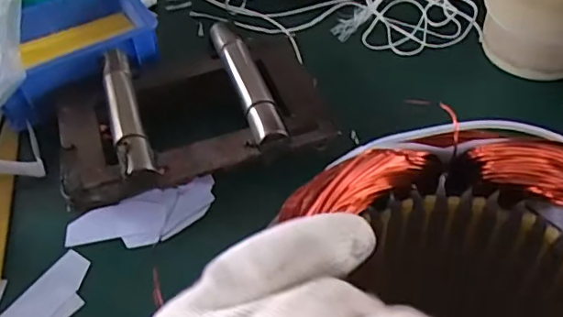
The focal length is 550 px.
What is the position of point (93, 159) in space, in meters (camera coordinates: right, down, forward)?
(-0.136, 0.001, 0.403)

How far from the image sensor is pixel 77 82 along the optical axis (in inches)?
17.86

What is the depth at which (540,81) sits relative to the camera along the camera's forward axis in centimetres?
46.6

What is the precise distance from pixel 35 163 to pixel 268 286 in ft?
1.15

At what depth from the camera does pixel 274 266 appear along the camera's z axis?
142 millimetres

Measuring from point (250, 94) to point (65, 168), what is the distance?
0.14m

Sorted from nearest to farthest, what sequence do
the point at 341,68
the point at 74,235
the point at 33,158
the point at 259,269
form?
the point at 259,269, the point at 74,235, the point at 33,158, the point at 341,68

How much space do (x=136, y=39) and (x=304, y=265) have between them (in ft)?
1.20

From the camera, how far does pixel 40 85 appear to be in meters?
0.45

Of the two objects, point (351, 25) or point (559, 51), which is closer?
point (559, 51)

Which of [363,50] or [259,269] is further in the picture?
[363,50]

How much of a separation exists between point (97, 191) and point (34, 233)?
2.34 inches

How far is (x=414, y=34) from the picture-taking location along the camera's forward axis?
20.27 inches

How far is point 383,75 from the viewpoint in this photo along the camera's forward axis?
0.47 metres

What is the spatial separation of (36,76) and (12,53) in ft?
0.09

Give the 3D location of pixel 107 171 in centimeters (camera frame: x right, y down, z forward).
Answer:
(-12.5, 1.0, 39.9)

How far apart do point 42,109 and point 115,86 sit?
0.263 ft

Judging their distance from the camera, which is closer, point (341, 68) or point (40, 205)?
point (40, 205)

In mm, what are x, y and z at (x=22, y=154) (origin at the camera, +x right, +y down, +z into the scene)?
(-208, -3, 443)

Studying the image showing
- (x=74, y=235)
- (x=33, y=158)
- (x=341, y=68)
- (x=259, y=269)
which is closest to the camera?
(x=259, y=269)

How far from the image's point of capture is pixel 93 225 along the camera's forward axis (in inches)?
15.87

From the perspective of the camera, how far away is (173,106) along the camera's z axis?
456 mm

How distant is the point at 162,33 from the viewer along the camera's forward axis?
550mm
